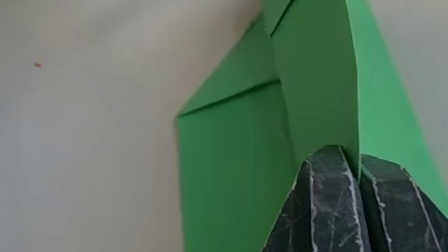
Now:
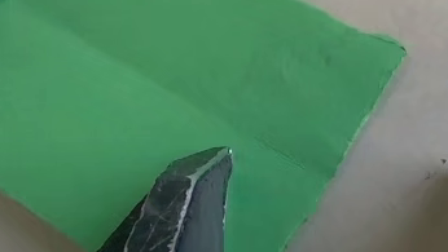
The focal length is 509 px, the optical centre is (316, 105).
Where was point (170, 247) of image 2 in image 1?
on the gripper
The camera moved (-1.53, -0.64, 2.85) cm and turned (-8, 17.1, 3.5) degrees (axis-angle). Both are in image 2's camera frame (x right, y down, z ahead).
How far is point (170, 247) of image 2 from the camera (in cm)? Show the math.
Same point in image 1: it moves with the camera, so can't triangulate
Depth ≈ 6.7 cm
